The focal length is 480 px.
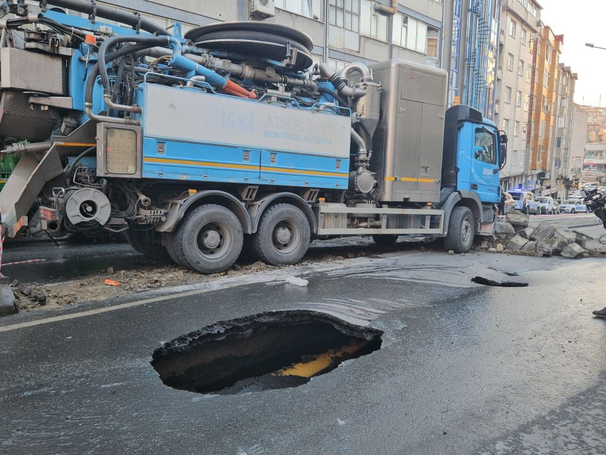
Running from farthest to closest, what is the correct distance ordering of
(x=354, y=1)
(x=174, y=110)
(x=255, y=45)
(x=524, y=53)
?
1. (x=524, y=53)
2. (x=354, y=1)
3. (x=255, y=45)
4. (x=174, y=110)

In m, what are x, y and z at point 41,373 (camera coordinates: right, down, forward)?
(-1.84, 1.03, 3.32)

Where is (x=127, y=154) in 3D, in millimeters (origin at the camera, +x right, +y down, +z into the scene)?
(-2243, -935, 6029)

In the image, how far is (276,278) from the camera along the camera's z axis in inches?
267

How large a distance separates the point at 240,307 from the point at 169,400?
2169 mm

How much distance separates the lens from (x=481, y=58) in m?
32.4

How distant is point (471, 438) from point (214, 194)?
16.5 feet

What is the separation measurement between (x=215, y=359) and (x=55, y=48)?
4.54m

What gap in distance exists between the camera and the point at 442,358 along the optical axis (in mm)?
3986

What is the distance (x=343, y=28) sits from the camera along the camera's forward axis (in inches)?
841

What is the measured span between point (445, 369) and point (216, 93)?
198 inches

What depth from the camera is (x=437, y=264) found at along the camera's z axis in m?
8.69

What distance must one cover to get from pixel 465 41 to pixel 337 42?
13.6m

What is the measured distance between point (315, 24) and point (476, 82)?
657 inches

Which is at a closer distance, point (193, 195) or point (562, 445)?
point (562, 445)

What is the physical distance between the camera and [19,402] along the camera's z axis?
289 centimetres

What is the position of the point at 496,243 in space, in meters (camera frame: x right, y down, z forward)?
(4.74, 0.40, 11.74)

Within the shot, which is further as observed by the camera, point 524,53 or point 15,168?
point 524,53

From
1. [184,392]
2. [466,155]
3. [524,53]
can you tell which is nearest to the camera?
[184,392]

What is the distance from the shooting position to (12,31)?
5875 millimetres

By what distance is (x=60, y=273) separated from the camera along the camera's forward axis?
6.74 metres

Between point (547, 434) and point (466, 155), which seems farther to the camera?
point (466, 155)

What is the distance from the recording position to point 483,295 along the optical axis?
6.46m
